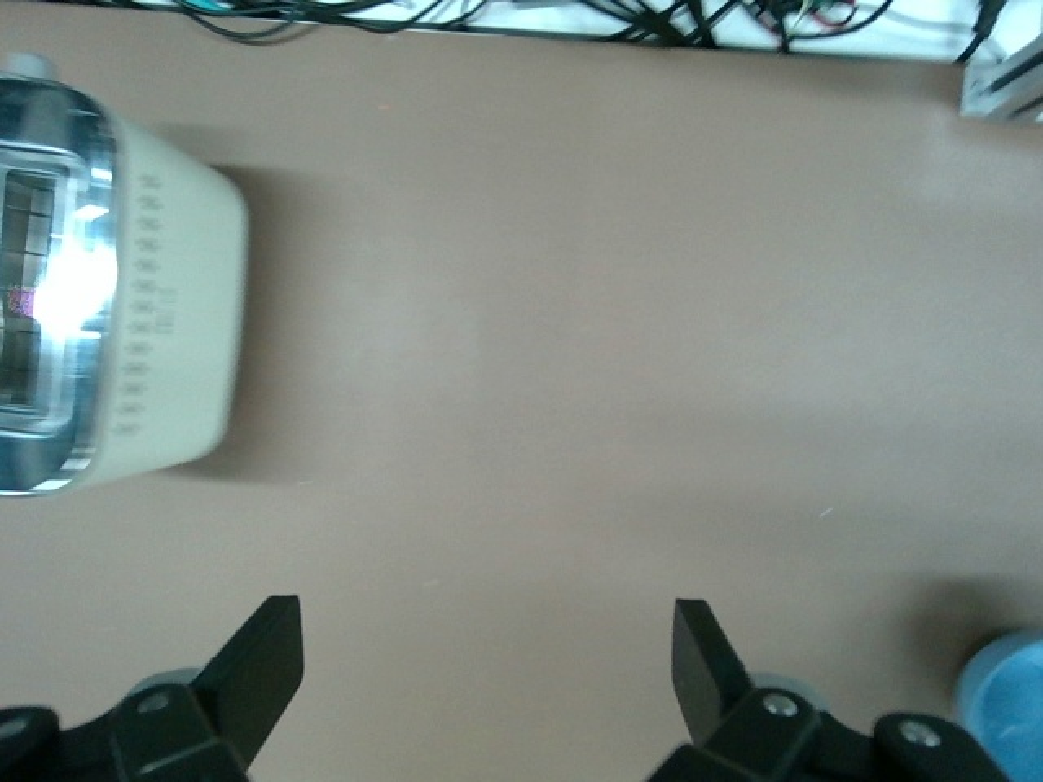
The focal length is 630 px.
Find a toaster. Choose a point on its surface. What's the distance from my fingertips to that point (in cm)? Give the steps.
Where the fingertips would meet: pixel (486, 636), depth ≈ 16.4 cm
Toaster: pixel (121, 232), depth ≈ 38.2 cm
Forward = object depth - fingertip depth = 38.2 - 16.4 = 21.8 cm
Right of the fingertips ≈ -23.7 cm
Down from the fingertips ≈ -16.4 cm
Distance = √(forward² + right² + down²) = √(21.8² + (-23.7)² + (-16.4)²) = 36.1 cm
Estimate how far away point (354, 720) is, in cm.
54.6
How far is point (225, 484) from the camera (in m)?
0.545
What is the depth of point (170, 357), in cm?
44.3
